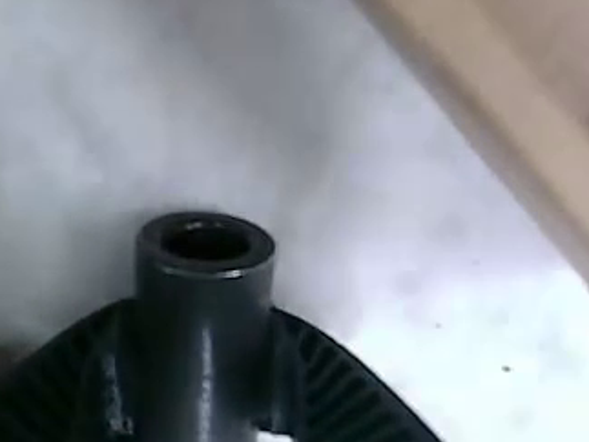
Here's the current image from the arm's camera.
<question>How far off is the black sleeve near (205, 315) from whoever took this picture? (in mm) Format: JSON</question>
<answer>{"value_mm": 102}</answer>
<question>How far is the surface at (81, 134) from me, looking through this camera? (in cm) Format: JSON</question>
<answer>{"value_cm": 10.7}</answer>
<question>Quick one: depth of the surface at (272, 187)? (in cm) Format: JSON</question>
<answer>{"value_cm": 11.3}</answer>
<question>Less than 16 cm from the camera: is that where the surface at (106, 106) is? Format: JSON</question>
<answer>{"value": true}</answer>
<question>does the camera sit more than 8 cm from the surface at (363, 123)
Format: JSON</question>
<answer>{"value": true}</answer>
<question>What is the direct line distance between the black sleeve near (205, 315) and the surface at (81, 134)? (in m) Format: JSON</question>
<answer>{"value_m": 0.029}</answer>
